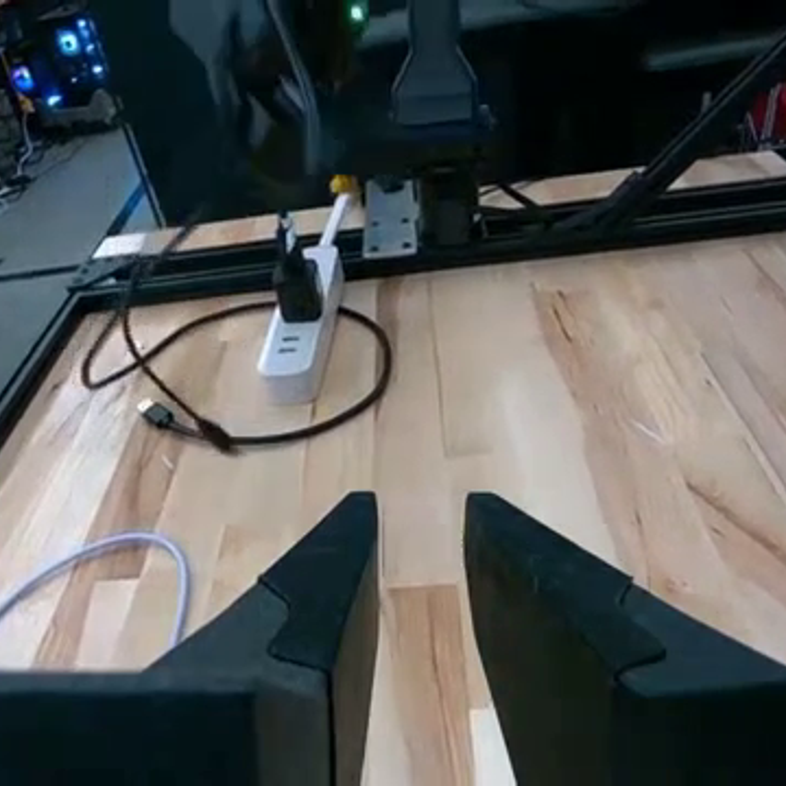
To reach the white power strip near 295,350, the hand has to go left.
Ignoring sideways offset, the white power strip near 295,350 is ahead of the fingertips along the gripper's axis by 0.418m.
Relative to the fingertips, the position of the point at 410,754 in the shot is lower.
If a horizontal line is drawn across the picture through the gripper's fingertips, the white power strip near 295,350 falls above it.
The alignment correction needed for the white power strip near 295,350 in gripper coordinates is 0.058m to the left and 0.092m down.
